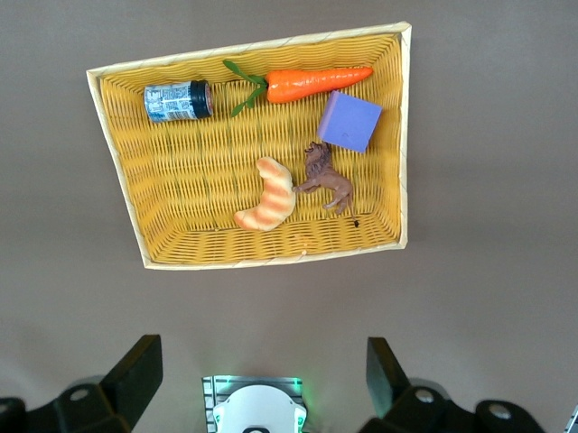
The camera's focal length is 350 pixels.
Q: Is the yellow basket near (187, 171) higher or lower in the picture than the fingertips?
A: The yellow basket near (187, 171) is higher in the picture.
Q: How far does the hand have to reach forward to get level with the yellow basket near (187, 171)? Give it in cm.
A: Roughly 37.3 centimeters.
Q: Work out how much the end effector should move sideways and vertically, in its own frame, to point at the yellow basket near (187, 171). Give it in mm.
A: It's 141 millimeters left and 87 millimeters up.
